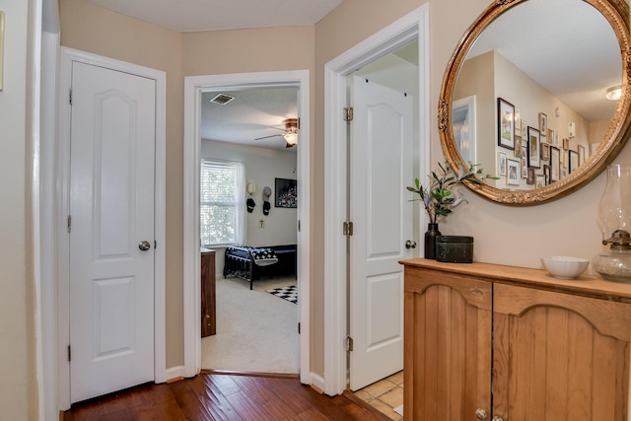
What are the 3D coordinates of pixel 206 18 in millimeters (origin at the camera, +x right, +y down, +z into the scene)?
(-741, -1307, 2098)

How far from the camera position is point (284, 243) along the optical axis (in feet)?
21.9

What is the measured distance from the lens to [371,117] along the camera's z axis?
2145 mm

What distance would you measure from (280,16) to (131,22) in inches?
39.8

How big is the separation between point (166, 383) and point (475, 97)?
2.55 m

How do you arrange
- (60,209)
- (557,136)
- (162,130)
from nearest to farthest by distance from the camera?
(557,136)
(60,209)
(162,130)

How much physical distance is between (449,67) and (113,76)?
6.68ft

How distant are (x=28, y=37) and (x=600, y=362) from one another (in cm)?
191

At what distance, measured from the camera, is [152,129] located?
7.04 feet

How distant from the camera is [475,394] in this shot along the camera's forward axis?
3.31 ft

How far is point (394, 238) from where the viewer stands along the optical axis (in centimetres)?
226

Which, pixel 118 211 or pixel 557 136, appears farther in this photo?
pixel 118 211

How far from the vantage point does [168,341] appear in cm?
222

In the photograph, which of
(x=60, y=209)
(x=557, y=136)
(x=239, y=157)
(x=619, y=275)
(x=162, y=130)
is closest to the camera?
(x=619, y=275)

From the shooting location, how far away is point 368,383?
213 centimetres

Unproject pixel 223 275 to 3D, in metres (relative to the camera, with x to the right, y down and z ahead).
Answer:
(-1.72, 1.22, 5.77)

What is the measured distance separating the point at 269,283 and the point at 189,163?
11.8 ft

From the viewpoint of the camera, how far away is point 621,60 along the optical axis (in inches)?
35.4

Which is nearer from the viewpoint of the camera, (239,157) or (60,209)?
(60,209)

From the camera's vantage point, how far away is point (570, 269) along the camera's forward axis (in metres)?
0.85

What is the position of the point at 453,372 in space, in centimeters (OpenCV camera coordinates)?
(48, 56, 107)

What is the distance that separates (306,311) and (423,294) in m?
1.19

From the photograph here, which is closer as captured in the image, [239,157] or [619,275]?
[619,275]
